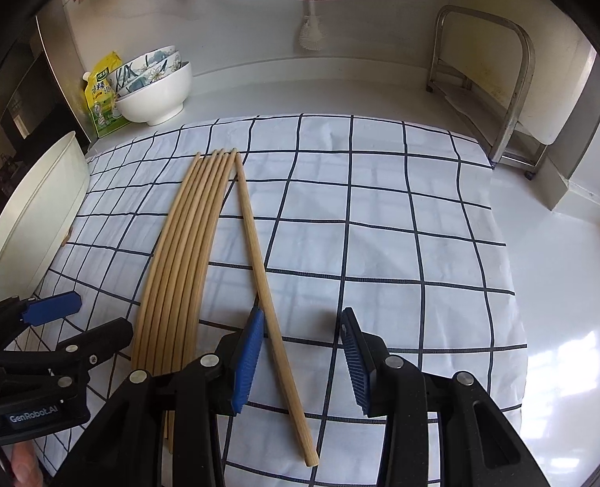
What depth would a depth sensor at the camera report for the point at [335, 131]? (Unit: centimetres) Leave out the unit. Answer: 19.6
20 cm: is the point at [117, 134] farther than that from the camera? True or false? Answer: True
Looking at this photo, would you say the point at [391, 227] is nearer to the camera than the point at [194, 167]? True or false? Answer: True
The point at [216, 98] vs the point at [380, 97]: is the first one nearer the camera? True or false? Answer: False
